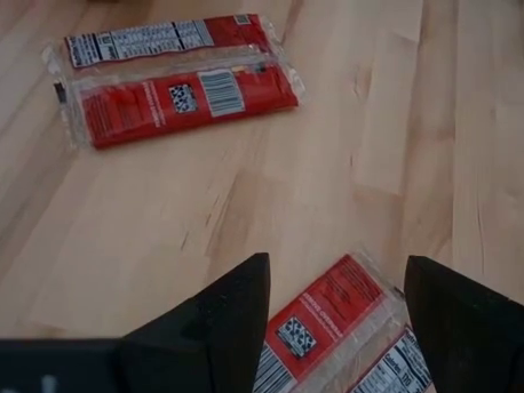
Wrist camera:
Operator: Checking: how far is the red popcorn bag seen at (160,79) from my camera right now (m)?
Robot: roughly 0.28 meters
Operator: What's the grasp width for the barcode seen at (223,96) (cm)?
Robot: roughly 3 centimeters
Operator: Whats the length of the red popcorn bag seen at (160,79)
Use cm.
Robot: roughly 18 centimeters
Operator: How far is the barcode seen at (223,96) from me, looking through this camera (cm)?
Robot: roughly 29 centimeters
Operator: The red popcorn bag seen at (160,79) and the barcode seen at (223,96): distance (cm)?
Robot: roughly 5 centimeters
